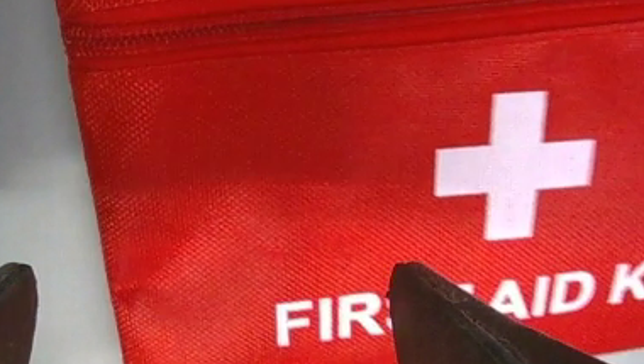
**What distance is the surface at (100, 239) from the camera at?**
18.1 cm

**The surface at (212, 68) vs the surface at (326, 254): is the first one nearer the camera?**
yes

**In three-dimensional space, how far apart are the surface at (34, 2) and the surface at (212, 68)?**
4.2 cm

